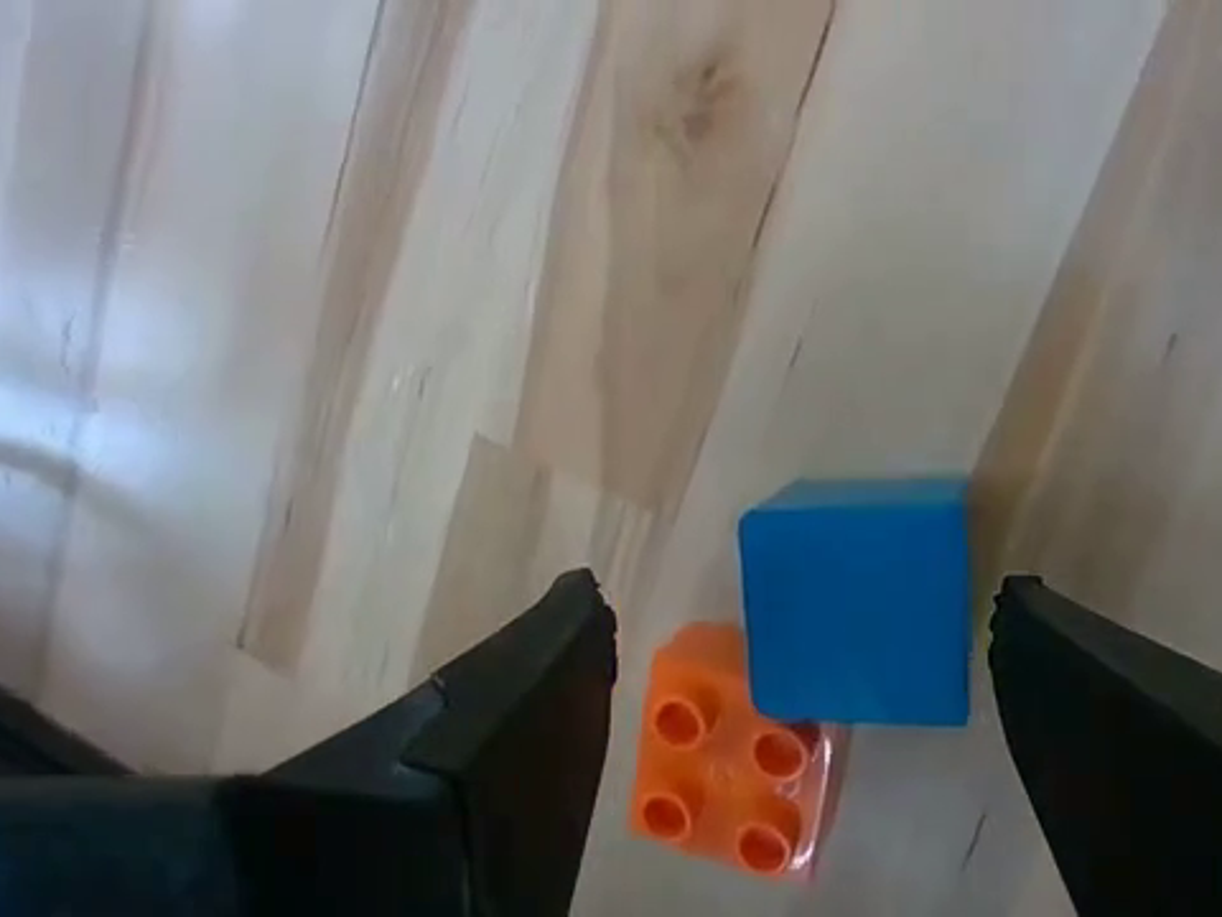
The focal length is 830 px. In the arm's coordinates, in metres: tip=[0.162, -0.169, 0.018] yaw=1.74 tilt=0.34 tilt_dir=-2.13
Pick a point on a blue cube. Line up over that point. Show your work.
Blue cube: pixel (854, 599)
Going straight down, the gripper lands at: (811, 601)
Error right in the image ≈ 0.005 m
Error up in the image ≈ 0.001 m
Image right, in the arm's axes = (cos(yaw), sin(yaw)) = (cos(1.74), sin(1.74)) = (-0.168, 0.986)
Image up, in the arm's axes = (-sin(yaw), cos(yaw)) = (-0.986, -0.168)
Move = error right × image right + error up × image up = 0.005 × (-0.168, 0.986) + 0.001 × (-0.986, -0.168) = (-0.002, 0.005) m
Target = tip + move = (0.162, -0.169) + (-0.002, 0.005) = (0.160, -0.164) m
Length of the move = √((-0.002)² + 0.005²) = 0.005 m
Lined up before the move (within 0.02 m)? 0.005 < 0.02, so yes
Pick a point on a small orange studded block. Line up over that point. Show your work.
Small orange studded block: pixel (731, 775)
Going straight down, the gripper lands at: (811, 601)
Error right in the image ≈ -0.014 m
Error up in the image ≈ -0.032 m
Image right, in the arm's axes = (cos(yaw), sin(yaw)) = (cos(1.74), sin(1.74)) = (-0.168, 0.986)
Image up, in the arm's axes = (-sin(yaw), cos(yaw)) = (-0.986, -0.168)
Move = error right × image right + error up × image up = -0.014 × (-0.168, 0.986) + (-0.032) × (-0.986, -0.168) = (0.034, -0.008) m
Target = tip + move = (0.162, -0.169) + (0.034, -0.008) = (0.196, -0.177) m
Length of the move = √(0.034² + (-0.008)²) = 0.035 m
Lined up before the move (within 0.02 m)? 0.035 ≥ 0.02, so no
